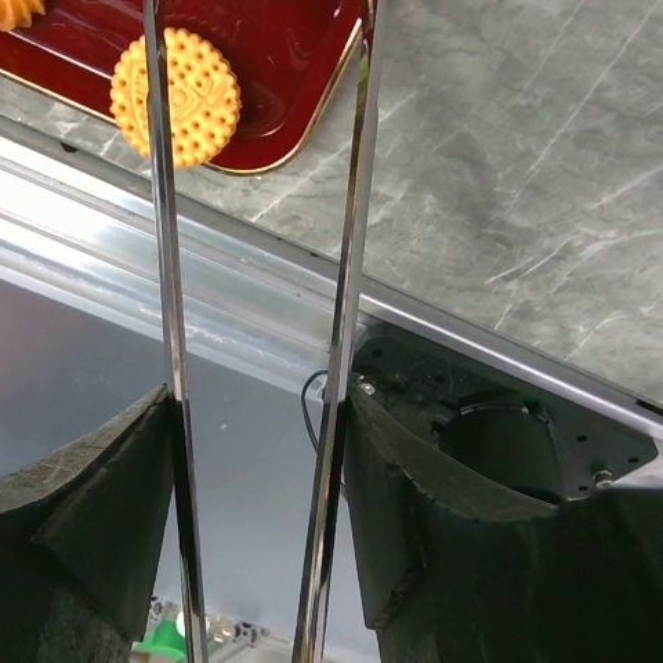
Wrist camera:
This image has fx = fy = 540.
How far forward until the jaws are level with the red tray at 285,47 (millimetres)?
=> Estimated 128 millimetres.
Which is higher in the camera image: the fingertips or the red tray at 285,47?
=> In the camera image, the red tray at 285,47 appears higher than the fingertips.
